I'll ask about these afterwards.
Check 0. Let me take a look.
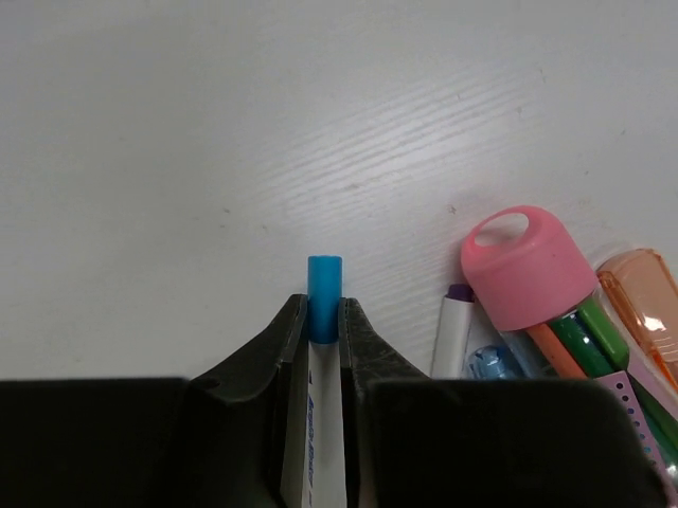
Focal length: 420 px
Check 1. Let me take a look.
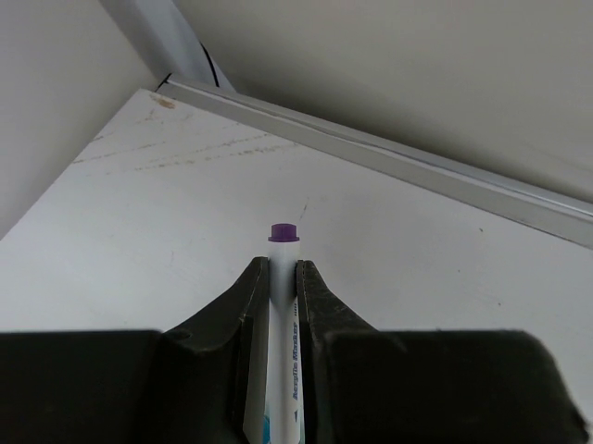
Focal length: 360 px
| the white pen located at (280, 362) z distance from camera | 14.4 cm. |
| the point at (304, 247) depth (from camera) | 32.4 cm. |
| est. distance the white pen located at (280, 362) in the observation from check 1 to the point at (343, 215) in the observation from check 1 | 20.3 cm. |
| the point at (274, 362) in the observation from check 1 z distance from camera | 14.4 cm. |
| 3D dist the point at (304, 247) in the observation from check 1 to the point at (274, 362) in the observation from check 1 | 18.3 cm. |
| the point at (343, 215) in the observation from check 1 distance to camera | 33.0 cm. |
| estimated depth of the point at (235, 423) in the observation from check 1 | 7.3 cm. |
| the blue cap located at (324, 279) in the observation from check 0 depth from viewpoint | 14.7 cm. |
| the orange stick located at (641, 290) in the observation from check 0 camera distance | 17.3 cm. |
